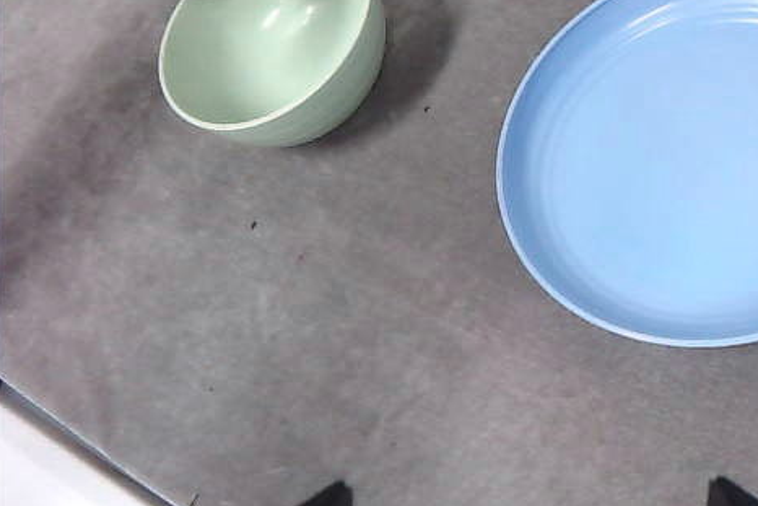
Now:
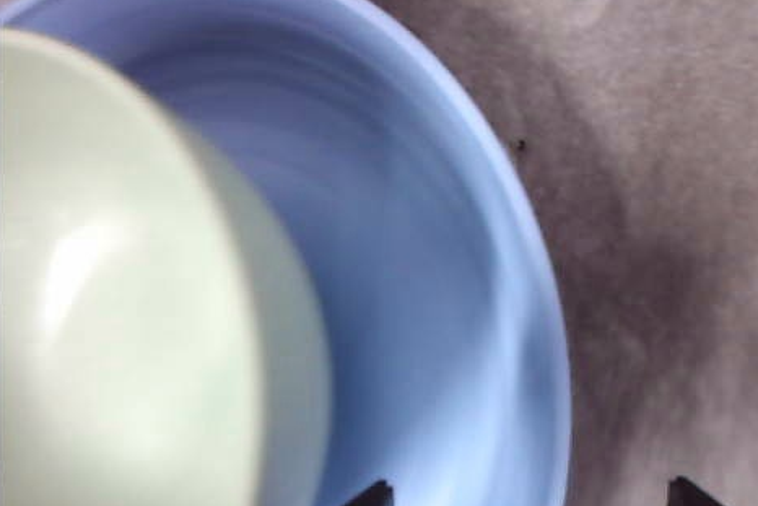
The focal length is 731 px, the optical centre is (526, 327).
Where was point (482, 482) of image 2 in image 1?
out of view
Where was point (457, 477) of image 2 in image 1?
out of view
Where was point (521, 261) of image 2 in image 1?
out of view
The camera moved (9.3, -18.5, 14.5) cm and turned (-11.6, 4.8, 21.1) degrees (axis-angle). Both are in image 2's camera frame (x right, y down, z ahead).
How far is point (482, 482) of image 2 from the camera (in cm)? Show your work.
Same point in image 1: out of view, so can't triangulate
Depth: about 15.8 cm
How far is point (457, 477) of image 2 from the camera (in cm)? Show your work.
Same point in image 1: out of view, so can't triangulate
Depth: about 16.2 cm
